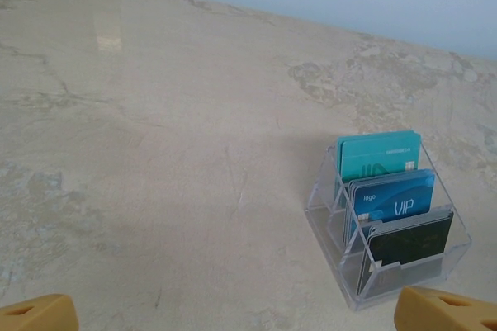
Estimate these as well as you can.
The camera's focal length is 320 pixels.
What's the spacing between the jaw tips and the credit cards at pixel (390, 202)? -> 8.4 in
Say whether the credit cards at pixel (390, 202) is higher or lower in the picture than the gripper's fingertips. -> higher
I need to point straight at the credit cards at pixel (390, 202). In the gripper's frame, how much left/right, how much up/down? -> right: 5.1 in; down: 2.1 in
